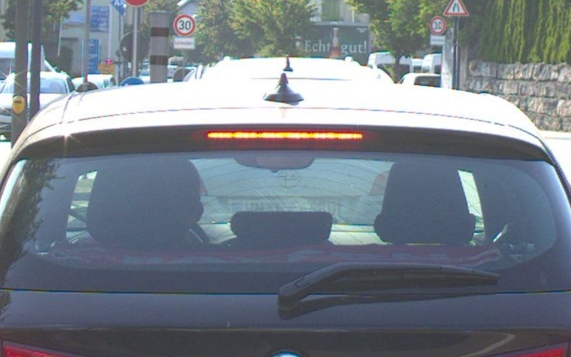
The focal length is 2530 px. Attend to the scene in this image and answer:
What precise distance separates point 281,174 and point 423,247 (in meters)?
0.58

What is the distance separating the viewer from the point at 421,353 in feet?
15.9

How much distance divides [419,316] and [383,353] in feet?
0.44

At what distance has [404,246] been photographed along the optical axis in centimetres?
553

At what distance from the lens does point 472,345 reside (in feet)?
16.4

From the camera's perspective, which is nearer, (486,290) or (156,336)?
(156,336)

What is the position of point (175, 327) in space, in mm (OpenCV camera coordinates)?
(-211, 285, 4883)

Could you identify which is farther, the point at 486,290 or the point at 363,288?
the point at 486,290

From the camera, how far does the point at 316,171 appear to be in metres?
5.28

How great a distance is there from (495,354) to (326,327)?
331mm

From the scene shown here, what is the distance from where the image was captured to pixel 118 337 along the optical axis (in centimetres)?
488

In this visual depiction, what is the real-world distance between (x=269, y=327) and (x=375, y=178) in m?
0.45

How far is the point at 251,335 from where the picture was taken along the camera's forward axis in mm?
4923

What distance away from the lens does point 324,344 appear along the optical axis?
490cm

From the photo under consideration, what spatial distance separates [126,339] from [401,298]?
549mm

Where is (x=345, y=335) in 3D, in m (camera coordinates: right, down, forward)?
(0.12, 0.30, 4.90)

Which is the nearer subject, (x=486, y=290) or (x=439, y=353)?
(x=439, y=353)

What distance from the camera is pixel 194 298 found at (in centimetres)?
493

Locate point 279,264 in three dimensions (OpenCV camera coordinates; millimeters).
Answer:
(-14, 182, 5406)

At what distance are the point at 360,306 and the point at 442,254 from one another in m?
0.62

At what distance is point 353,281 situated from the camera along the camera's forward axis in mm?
5360
